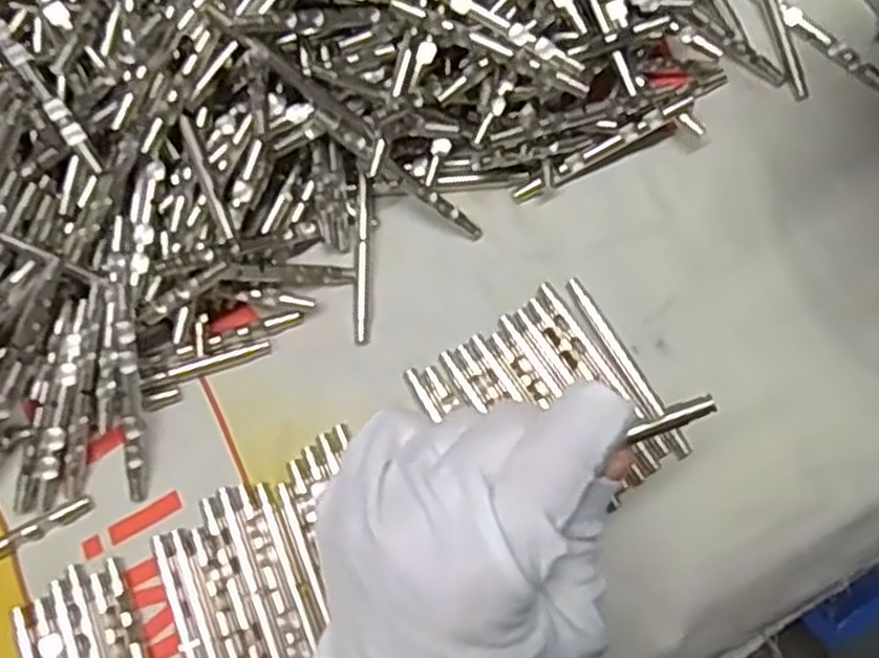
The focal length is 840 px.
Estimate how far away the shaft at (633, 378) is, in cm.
27.9
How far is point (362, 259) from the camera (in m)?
0.28
